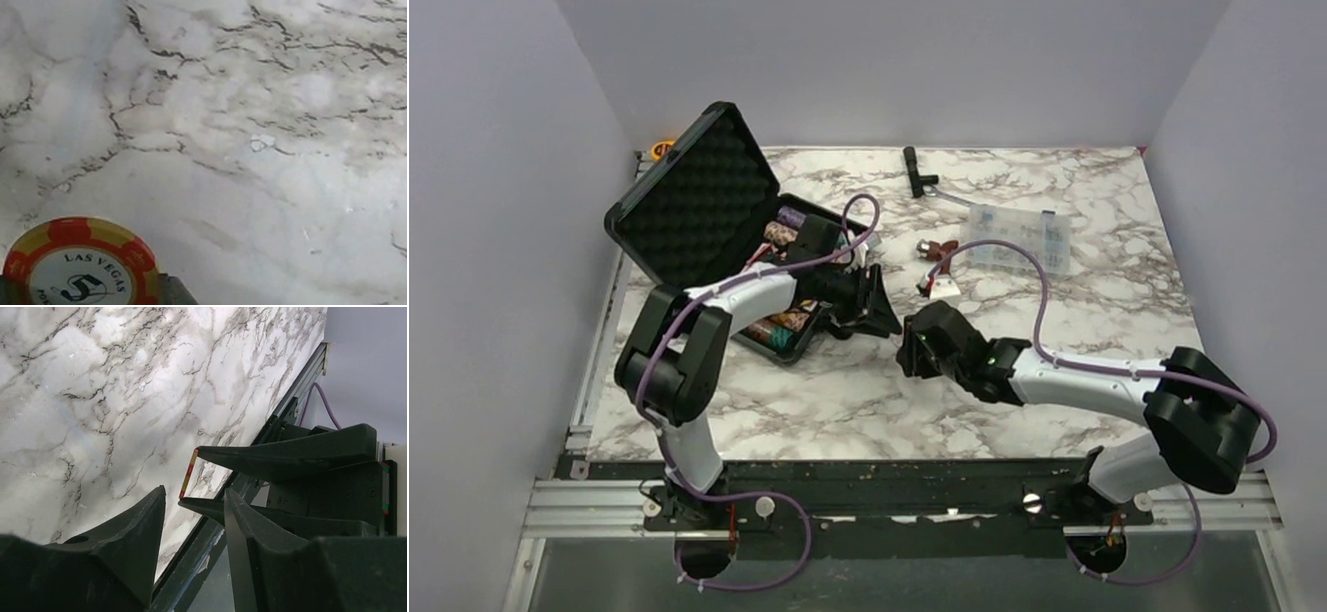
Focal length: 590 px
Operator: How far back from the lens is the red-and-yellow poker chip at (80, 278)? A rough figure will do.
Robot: 14 cm
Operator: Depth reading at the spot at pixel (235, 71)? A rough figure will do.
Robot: 19 cm
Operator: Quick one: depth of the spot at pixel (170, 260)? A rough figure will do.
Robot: 19 cm
